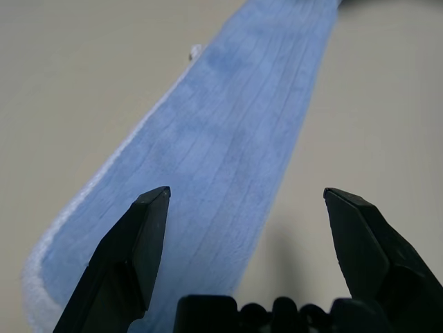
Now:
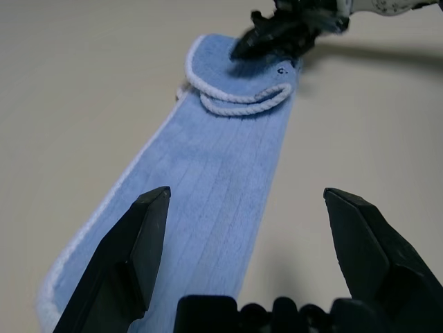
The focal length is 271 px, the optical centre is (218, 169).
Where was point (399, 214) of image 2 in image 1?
[415, 218]
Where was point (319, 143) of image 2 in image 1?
[342, 126]
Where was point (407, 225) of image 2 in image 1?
[421, 231]
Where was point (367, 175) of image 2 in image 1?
[388, 169]
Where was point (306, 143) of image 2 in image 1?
[328, 124]
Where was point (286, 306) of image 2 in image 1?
on the gripper
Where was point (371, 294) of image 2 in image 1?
on the gripper
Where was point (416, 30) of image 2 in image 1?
out of view
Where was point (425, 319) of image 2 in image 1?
on the gripper
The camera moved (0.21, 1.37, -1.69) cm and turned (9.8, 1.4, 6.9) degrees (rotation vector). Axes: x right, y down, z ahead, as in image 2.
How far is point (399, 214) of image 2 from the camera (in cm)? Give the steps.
Same point in image 1: (415, 218)
Lens distortion: too large to triangulate
Depth ≈ 18.6 cm
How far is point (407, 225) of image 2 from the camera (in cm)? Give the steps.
Same point in image 1: (421, 231)
Lens distortion: too large to triangulate
Depth ≈ 18.0 cm
